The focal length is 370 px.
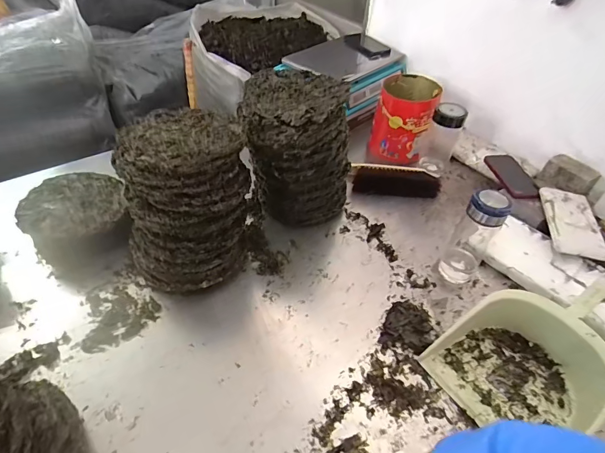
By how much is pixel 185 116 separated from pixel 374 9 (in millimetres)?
1006

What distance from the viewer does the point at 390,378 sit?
0.600m

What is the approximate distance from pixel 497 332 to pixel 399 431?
277mm

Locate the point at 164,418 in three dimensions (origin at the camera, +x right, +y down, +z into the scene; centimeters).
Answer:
(-20.4, 28.3, 53.7)

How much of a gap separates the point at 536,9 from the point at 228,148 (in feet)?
3.067

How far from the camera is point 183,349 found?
2.042 feet

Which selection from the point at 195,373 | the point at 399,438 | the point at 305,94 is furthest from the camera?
the point at 305,94

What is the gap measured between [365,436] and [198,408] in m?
0.252

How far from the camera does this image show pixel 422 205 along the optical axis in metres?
0.958

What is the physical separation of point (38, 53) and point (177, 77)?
1.589 feet

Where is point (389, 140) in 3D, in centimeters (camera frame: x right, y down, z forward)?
(24.7, -24.7, 104.6)

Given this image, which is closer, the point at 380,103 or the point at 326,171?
the point at 326,171

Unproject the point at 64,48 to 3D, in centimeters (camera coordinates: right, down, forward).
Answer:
(-86.4, -64.6, 131.8)

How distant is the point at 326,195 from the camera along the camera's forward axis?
2.622ft

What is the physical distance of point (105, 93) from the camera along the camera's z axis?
4.843 ft

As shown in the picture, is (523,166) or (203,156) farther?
(523,166)

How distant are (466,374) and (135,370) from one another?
0.546 metres

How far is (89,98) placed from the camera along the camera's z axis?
141.3cm

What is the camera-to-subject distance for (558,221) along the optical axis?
87.3cm

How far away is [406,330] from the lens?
658 millimetres

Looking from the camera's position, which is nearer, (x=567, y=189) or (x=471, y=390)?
(x=471, y=390)

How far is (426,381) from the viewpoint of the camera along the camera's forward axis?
60.2cm

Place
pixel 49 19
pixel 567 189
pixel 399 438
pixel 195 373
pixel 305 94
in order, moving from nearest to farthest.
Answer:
pixel 399 438 → pixel 195 373 → pixel 305 94 → pixel 567 189 → pixel 49 19
